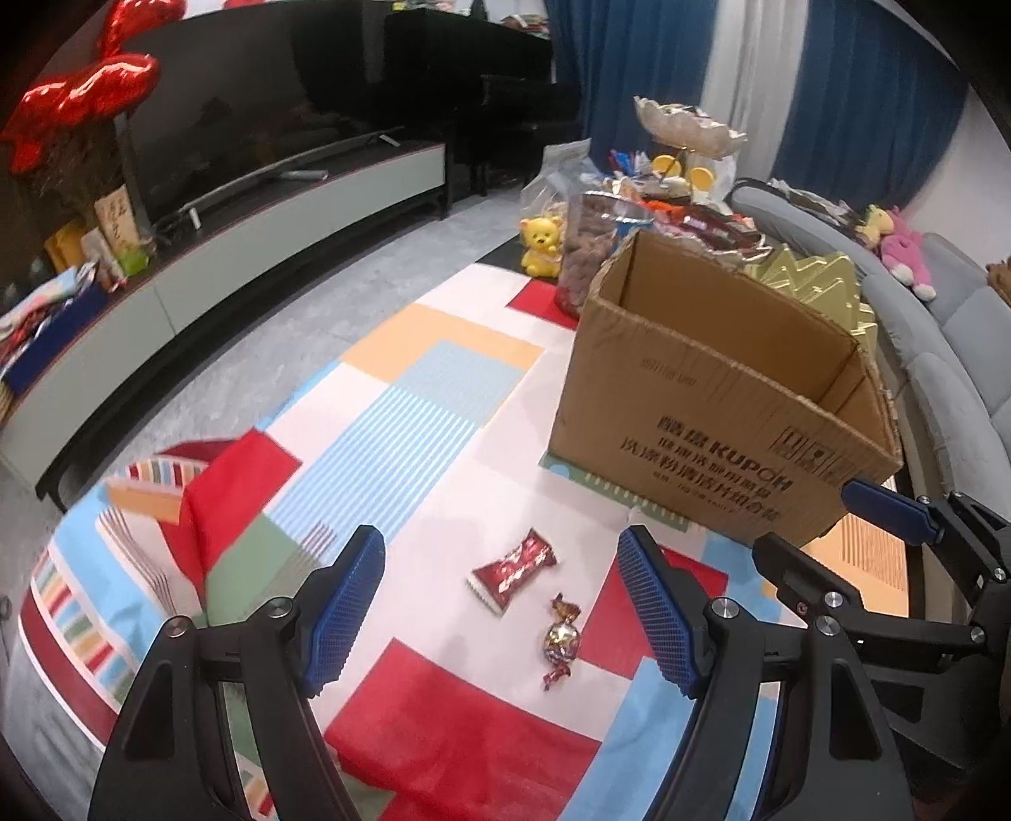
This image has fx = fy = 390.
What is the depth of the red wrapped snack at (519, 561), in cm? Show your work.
Actual size ~ 5.8 cm
Edge pixels: (480, 599), (544, 539)
Apparent size = sqrt((544 - 480)**2 + (599 - 539)**2) = 88 px
Depth = focal length * actual size / apparent size = 390 * 5.8 / 88 = 25.7 cm
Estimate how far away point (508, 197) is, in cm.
194.5
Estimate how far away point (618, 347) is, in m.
0.21
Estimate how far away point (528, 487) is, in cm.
29.9
